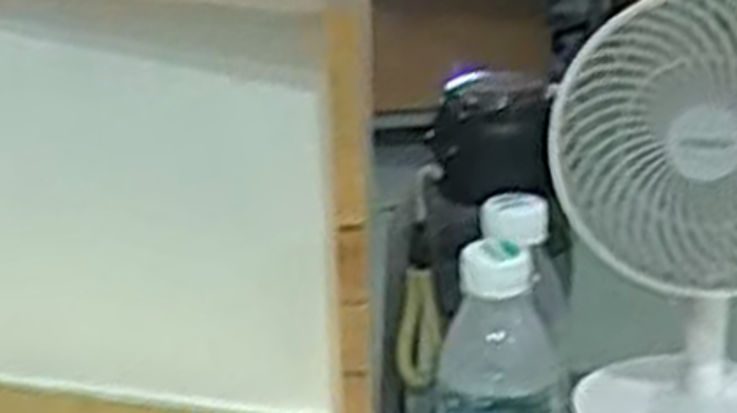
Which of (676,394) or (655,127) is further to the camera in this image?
(676,394)

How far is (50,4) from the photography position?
2.255 feet

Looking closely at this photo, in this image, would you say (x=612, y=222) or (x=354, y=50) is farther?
(x=612, y=222)

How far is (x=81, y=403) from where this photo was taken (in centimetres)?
77.7

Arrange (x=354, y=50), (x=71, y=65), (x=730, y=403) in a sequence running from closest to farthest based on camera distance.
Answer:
(x=354, y=50)
(x=71, y=65)
(x=730, y=403)

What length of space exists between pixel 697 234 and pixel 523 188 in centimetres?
9.4

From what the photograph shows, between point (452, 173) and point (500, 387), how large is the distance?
5.64 inches

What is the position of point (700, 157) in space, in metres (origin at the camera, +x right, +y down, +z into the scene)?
(0.171, -0.025, 0.747)

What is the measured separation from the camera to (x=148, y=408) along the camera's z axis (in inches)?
30.73

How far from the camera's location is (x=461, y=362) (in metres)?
0.707

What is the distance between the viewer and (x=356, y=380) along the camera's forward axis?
0.731 meters

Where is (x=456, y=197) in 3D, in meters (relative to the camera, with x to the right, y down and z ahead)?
(0.049, -0.005, 0.792)

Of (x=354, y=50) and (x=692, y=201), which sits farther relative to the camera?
(x=692, y=201)

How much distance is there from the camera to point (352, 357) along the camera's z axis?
2.382ft

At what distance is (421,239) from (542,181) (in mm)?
80

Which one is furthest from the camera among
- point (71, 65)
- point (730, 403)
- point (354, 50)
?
point (730, 403)

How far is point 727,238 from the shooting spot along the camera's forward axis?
0.757 meters

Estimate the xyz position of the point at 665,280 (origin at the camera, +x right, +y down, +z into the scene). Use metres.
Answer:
(0.159, 0.040, 0.769)

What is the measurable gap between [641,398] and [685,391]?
2.6cm

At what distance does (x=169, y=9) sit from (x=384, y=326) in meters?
0.266

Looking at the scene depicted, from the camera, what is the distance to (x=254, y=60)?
27.40 inches

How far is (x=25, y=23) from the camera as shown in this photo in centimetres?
70.2

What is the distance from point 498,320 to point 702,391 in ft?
0.698
